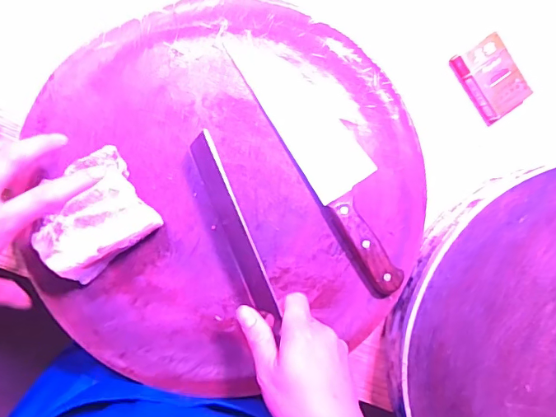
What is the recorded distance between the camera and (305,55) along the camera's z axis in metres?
0.471

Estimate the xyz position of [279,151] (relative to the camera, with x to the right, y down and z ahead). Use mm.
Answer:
(2, -59, 472)

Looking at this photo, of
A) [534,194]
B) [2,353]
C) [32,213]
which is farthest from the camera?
[2,353]

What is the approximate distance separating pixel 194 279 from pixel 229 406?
0.404 feet

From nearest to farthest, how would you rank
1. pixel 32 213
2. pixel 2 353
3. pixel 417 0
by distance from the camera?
pixel 32 213 → pixel 417 0 → pixel 2 353

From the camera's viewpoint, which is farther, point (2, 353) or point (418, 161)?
point (2, 353)

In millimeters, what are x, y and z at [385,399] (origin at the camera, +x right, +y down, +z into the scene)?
(121, 214, 511)

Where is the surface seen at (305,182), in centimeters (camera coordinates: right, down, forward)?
(2.8, -2.7, 47.1)

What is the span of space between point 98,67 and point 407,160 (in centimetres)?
32.0

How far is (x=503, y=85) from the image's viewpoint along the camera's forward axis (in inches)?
19.78

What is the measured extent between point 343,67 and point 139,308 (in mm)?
317

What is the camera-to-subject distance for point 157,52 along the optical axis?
462 mm

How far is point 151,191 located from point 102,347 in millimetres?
156

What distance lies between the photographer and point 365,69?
473 mm

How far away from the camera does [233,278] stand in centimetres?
47.0

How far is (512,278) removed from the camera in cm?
44.9

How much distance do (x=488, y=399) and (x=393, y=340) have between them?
10.9 cm

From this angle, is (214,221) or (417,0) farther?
(417,0)

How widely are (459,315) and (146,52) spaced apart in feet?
1.312

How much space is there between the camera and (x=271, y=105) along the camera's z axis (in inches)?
18.49

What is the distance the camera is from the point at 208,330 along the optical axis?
1.537 ft

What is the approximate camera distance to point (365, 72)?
0.473m

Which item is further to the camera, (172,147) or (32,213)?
(172,147)
